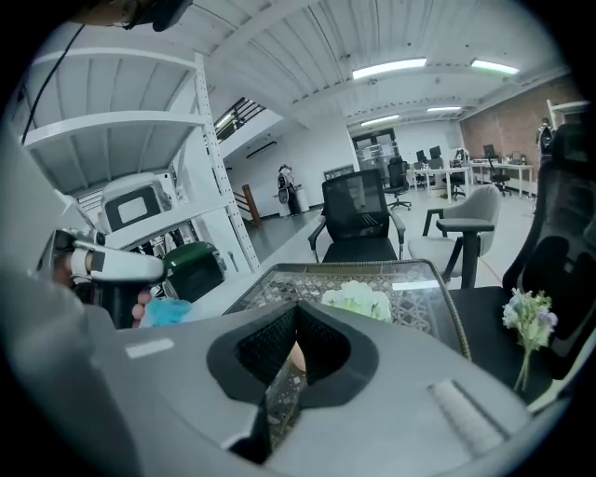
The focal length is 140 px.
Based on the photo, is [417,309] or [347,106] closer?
[417,309]

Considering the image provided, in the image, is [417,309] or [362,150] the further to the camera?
[362,150]

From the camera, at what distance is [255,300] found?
1.473 ft

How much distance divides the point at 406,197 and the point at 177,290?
461.0cm

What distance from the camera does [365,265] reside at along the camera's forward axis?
1.465ft

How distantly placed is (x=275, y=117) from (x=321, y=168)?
1831 mm

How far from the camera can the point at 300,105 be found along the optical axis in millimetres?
2401

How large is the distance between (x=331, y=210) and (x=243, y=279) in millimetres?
808

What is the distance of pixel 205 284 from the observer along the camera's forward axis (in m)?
0.603

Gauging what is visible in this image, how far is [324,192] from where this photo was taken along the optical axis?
1133mm

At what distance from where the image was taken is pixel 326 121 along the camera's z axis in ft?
10.913

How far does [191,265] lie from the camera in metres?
0.553

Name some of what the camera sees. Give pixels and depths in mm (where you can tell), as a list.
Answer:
- white blooms [356,301]: 206 mm
- vase [295,355]

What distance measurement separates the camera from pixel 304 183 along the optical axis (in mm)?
4137

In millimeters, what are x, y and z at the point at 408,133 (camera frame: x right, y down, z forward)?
(3696, -3383, 3458)

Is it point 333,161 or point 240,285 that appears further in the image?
point 333,161

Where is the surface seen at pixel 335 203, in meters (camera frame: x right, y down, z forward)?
(0.286, -0.234, 1.082)

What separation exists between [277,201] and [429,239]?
14.214ft
